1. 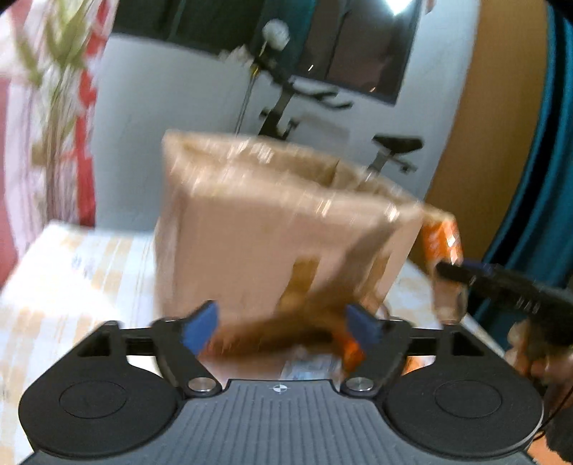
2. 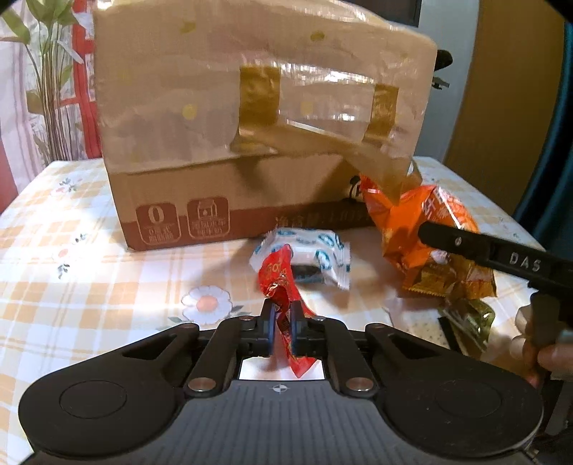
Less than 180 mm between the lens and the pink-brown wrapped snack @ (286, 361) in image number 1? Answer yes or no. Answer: No.
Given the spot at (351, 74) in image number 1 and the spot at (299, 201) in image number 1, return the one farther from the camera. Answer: spot at (351, 74) in image number 1
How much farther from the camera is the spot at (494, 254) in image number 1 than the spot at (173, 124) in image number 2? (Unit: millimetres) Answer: 600
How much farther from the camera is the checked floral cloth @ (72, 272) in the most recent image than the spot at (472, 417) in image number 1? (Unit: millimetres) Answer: 161
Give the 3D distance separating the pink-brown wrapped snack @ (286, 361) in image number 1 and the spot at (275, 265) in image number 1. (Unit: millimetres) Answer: 136
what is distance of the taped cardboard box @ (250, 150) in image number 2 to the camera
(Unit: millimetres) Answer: 195
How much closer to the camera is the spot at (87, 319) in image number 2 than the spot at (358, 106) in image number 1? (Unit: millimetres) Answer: 1162
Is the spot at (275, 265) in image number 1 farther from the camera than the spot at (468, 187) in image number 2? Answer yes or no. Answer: No.
